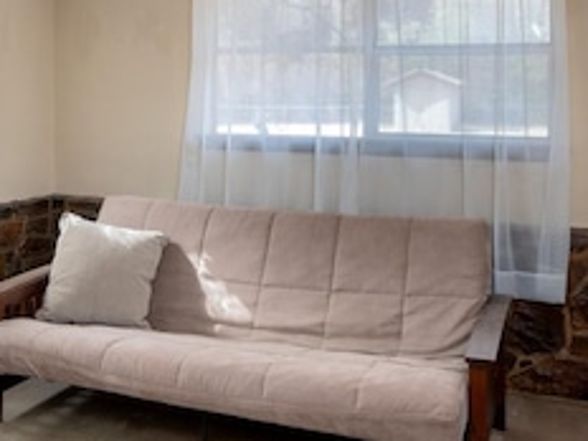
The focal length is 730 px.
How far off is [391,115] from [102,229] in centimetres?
152

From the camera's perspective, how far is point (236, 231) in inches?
137

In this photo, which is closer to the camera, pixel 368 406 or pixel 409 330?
pixel 368 406

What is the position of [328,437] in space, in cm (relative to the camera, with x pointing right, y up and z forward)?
(13, -87, 318)

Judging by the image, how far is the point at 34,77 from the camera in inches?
166

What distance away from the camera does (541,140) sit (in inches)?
137

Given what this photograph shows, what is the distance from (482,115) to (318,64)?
863 millimetres

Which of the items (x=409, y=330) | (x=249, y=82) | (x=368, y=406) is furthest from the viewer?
(x=249, y=82)

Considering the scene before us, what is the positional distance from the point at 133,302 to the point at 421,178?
1.51m

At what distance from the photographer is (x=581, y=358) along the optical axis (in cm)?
359

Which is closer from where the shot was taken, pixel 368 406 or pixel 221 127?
pixel 368 406

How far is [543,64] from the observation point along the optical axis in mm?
3428

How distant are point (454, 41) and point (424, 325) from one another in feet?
4.50

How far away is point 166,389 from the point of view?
284cm

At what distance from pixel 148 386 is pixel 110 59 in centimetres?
218

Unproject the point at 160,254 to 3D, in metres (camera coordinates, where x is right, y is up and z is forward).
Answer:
(-0.63, -0.14, 3.46)

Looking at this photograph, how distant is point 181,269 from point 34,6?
6.24ft

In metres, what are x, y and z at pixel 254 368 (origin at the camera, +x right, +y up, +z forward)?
(-0.15, -0.52, 2.77)

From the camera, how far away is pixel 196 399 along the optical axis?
280 cm

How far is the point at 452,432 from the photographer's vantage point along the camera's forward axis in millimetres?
2512

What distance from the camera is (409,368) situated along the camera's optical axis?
9.10 feet

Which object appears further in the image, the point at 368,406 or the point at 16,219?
the point at 16,219

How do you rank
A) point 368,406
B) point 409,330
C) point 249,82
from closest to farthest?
point 368,406, point 409,330, point 249,82
